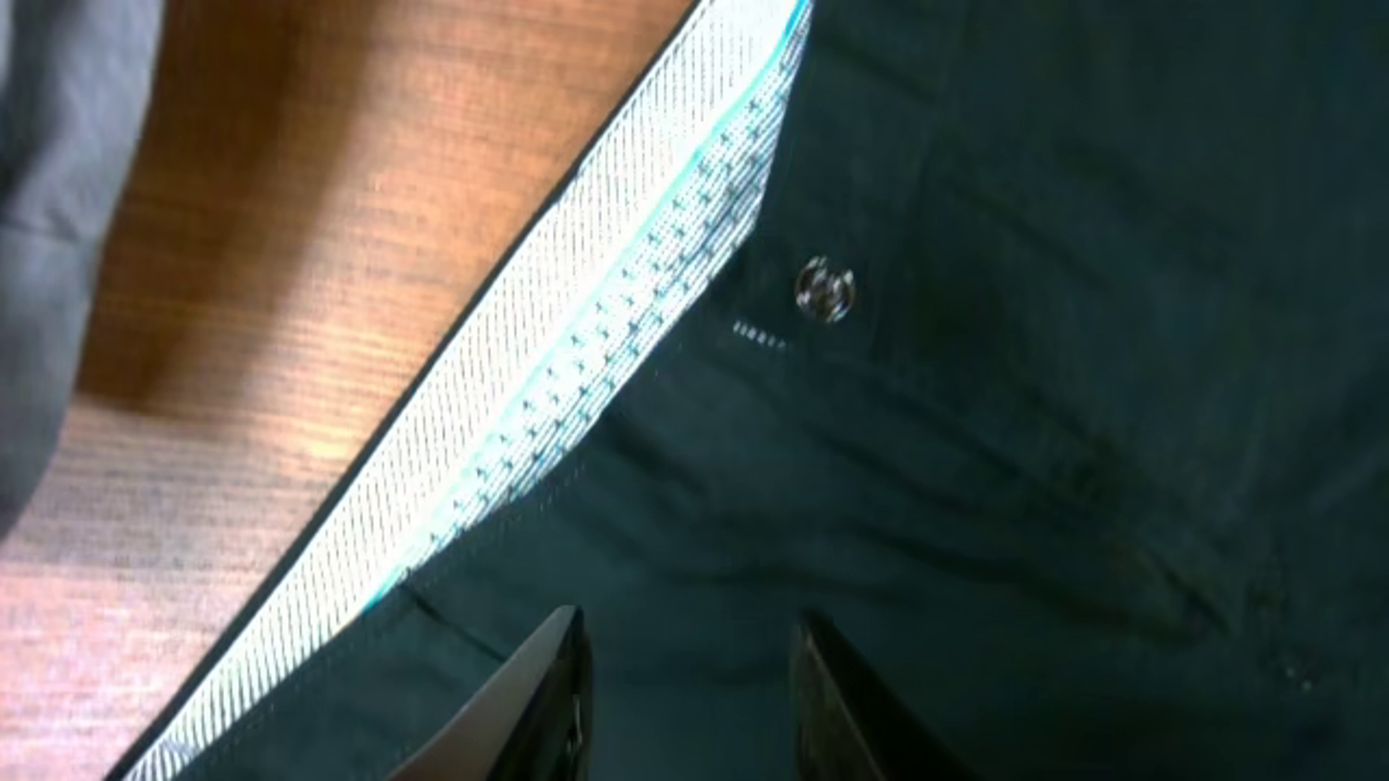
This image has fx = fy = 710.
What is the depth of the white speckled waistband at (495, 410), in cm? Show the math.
Real size ≈ 3.9 cm
Opposite edges: (432, 363), (561, 459)
Size in the image = √((561 - 432)² + (459 - 363)²) = 161 px
Distance = focal length × real size / size in the image = 710 × 3.9 / 161 = 17.2 cm
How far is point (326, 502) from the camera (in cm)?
16.9
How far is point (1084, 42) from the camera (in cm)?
18.1
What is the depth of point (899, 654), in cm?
20.6
